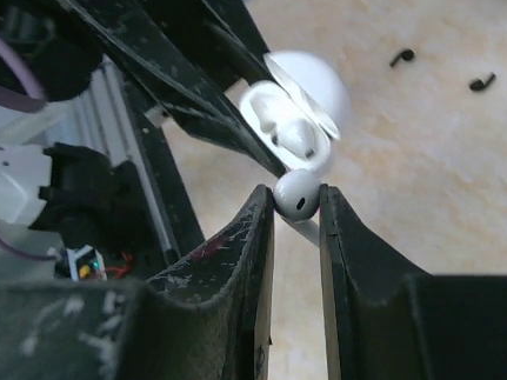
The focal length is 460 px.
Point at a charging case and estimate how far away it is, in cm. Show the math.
Position in the image: (309, 93)
Opposite edges: (277, 156), (313, 55)
Size in the image = sqrt((313 - 277)**2 + (156 - 55)**2) = 107 px
Real size ~ 4.3 cm
Depth = focal length * real size / size in the image = 460 * 4.3 / 107 = 18.5 cm
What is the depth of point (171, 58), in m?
0.201
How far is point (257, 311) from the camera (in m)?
0.072
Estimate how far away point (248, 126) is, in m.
0.200
